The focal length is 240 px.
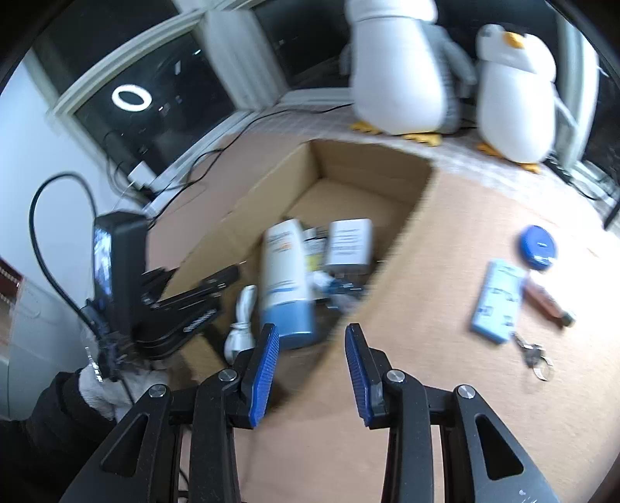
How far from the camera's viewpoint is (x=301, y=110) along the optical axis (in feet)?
1.55

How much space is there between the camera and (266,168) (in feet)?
1.21

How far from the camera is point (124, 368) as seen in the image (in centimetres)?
12.6

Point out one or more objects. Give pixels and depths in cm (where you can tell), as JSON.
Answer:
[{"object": "cable", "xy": [242, 317]}, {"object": "light blue tag", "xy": [498, 302], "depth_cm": 15.9}, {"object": "round blue case", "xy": [537, 246]}, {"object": "brown tube", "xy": [546, 302]}]

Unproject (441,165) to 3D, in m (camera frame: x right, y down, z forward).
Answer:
(0.173, -0.138, 0.262)

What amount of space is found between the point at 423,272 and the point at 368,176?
126 millimetres

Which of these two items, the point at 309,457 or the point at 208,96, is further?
the point at 208,96

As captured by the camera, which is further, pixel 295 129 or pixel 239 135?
pixel 239 135

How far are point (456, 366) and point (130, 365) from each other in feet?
0.83

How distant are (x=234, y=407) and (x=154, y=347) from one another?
0.364ft

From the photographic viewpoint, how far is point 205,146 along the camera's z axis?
513 mm

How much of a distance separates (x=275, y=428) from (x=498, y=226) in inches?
11.72

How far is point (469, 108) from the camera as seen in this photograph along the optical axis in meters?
0.28

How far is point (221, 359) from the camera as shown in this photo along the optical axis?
204 millimetres

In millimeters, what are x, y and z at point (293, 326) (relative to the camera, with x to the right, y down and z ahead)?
(-13, 43, 174)

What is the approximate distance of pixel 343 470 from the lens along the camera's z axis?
140mm

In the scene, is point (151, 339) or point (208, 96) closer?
point (151, 339)

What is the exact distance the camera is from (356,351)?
0.10 metres
